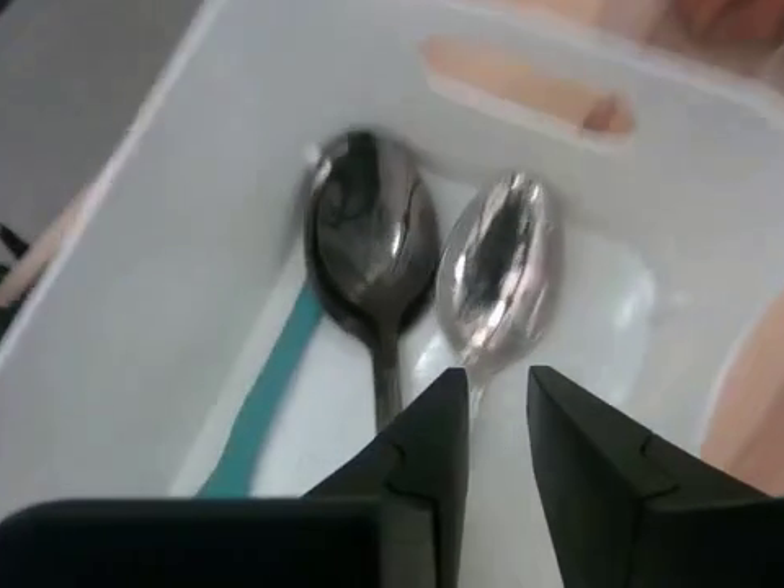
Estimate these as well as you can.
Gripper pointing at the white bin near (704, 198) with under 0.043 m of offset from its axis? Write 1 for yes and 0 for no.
0

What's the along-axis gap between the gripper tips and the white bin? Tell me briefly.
Around 0.039 m to go.

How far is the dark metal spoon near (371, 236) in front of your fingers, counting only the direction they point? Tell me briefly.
I'd say 0.068 m.

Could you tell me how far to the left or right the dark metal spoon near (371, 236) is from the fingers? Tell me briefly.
Around 0.037 m to the left.

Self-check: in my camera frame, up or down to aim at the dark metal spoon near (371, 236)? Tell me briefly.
Looks like up.

